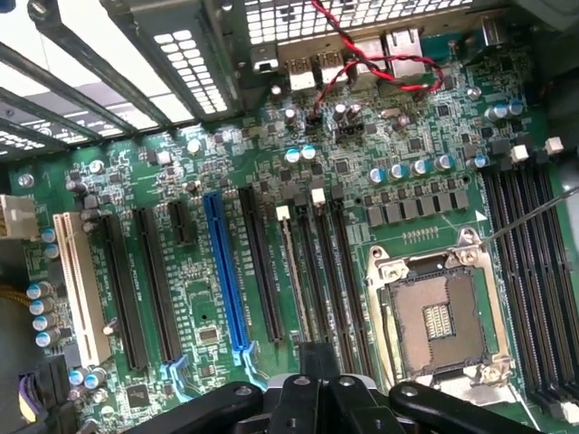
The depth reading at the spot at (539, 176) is 208 millimetres.
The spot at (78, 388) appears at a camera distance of 200 millimetres.
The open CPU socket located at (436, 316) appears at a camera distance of 211 millimetres.
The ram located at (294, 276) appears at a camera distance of 209 millimetres.
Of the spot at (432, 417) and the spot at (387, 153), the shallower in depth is the spot at (432, 417).
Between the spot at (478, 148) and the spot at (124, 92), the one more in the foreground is the spot at (124, 92).
